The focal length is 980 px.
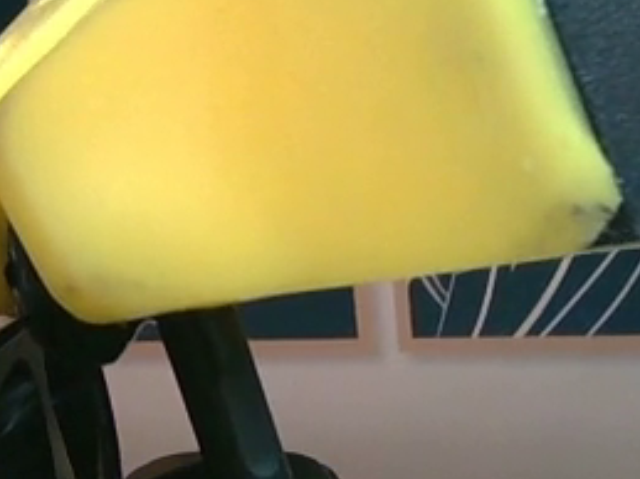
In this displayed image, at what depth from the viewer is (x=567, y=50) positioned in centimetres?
6.3

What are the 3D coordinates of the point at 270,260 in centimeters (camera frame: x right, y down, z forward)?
(-0.3, 0.1, 6.4)

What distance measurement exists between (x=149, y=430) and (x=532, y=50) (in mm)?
799

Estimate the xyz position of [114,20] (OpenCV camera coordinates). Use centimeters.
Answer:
(-1.3, -1.4, 6.0)

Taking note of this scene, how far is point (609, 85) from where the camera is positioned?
0.213 ft

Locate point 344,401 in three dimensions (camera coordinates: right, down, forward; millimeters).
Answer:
(19, 129, 784)

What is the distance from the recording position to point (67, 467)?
0.248ft

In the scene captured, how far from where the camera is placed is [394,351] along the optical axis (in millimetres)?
766

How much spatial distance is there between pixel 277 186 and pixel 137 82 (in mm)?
11

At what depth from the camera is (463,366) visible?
75.8 centimetres

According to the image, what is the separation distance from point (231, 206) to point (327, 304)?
707mm

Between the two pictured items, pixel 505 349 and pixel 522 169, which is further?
pixel 505 349

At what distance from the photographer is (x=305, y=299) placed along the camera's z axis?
771 mm

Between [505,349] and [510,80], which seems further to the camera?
[505,349]

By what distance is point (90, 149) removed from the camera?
2.43 inches

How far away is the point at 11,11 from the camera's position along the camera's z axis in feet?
2.47

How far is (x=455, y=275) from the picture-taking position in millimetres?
740

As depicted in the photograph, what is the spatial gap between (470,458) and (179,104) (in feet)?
2.45

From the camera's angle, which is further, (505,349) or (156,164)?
(505,349)
